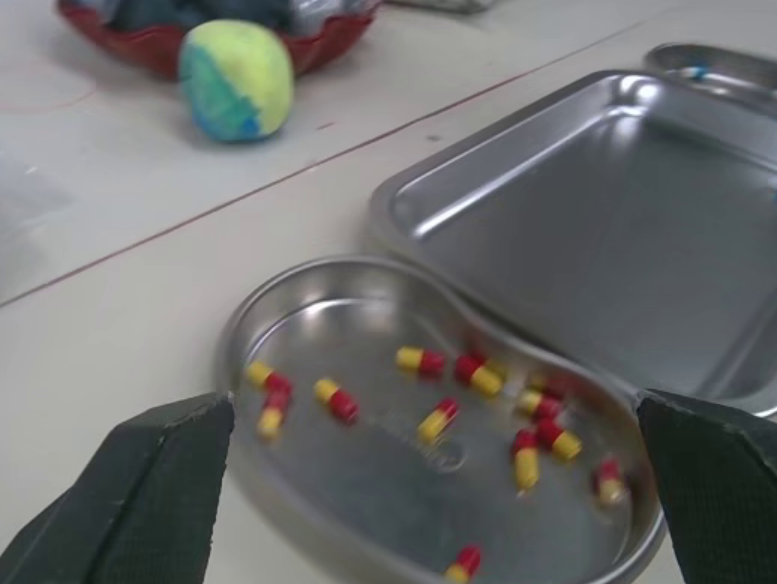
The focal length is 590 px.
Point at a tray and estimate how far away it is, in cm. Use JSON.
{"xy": [389, 506], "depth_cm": 20.9}
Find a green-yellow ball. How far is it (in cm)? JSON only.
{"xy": [236, 63], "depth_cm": 33.1}
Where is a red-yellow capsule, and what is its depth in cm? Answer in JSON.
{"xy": [438, 419], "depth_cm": 23.1}
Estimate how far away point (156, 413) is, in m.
0.085
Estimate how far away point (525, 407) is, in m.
0.240
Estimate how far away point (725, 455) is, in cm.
7.5
